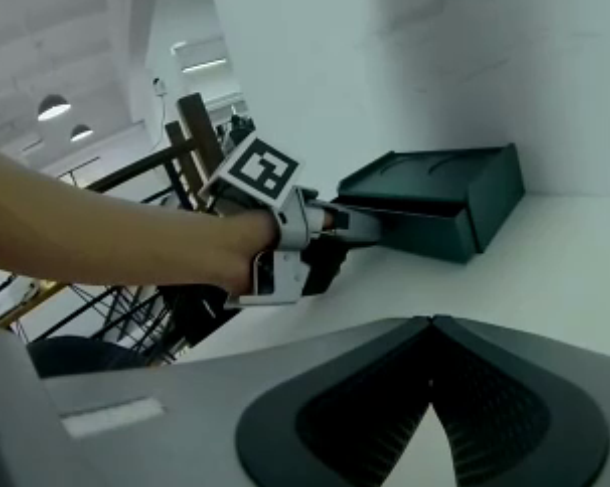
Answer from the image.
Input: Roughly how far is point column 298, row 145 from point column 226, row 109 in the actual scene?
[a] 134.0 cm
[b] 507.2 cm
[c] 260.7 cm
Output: [b]
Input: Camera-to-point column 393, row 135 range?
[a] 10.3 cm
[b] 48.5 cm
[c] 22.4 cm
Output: [b]
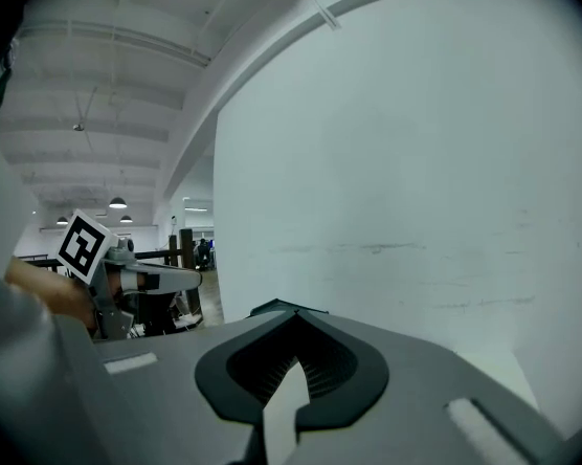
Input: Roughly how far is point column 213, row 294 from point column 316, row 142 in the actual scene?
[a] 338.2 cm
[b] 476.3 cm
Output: [a]
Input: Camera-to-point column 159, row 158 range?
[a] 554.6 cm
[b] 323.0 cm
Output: [b]
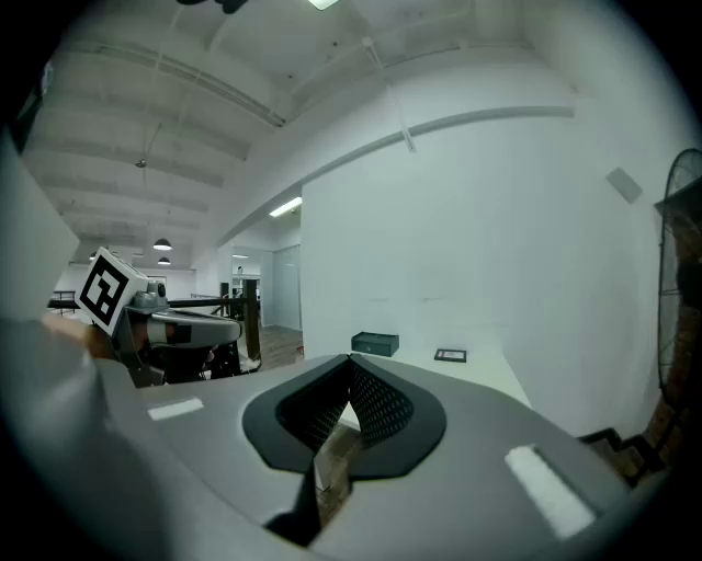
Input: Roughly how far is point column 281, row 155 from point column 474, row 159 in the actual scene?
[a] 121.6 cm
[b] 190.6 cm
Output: [b]
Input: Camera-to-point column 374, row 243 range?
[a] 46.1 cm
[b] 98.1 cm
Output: [b]
